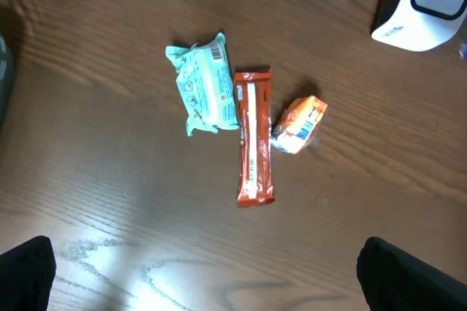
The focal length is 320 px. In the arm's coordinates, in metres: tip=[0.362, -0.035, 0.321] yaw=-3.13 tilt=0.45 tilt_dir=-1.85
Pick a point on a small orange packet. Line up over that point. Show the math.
Small orange packet: pixel (254, 82)
Going straight down, the gripper lands at: (170, 160)
Gap right in the image: about 0.106 m
Gap up in the image: about 0.103 m
Image right, in the arm's axes = (cos(yaw), sin(yaw)) = (cos(-3.13), sin(-3.13)) = (-1.000, -0.012)
Image up, in the arm's axes = (-sin(yaw), cos(yaw)) = (0.012, -1.000)
Move = gap right * image right + gap up * image up = 0.106 * (-1.000, -0.012) + 0.103 * (0.012, -1.000) = (-0.105, -0.104) m
New position = tip + move = (0.362, -0.035) + (-0.105, -0.104) = (0.257, -0.139) m
Distance to move = sqrt((-0.105)^2 + (-0.104)^2) = 0.148 m
Lined up before moving (within 0.02 m)? 0.148 >= 0.02, so no
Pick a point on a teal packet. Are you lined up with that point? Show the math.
Teal packet: pixel (201, 64)
Going straight down, the gripper lands at: (170, 160)
Gap right in the image: about 0.035 m
Gap up in the image: about 0.121 m
Image right, in the arm's axes = (cos(yaw), sin(yaw)) = (cos(-3.13), sin(-3.13)) = (-1.000, -0.012)
Image up, in the arm's axes = (-sin(yaw), cos(yaw)) = (0.012, -1.000)
Move = gap right * image right + gap up * image up = 0.035 * (-1.000, -0.012) + 0.121 * (0.012, -1.000) = (-0.034, -0.121) m
New position = tip + move = (0.362, -0.035) + (-0.034, -0.121) = (0.328, -0.156) m
Distance to move = sqrt((-0.034)^2 + (-0.121)^2) = 0.126 m
Lined up (within 0.02 m)? 0.126 >= 0.02, so no
